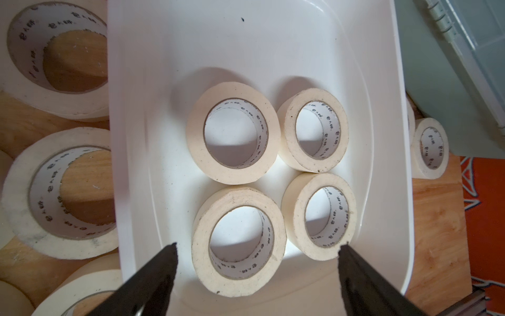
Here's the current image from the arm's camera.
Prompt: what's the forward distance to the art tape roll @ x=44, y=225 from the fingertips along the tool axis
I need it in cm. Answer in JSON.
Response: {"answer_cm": 5}

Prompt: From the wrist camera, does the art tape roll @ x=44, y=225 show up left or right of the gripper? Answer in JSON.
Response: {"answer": "left"}

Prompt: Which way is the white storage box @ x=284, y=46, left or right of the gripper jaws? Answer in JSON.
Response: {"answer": "right"}

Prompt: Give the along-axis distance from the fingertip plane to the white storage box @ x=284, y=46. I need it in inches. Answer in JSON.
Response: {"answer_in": 10}

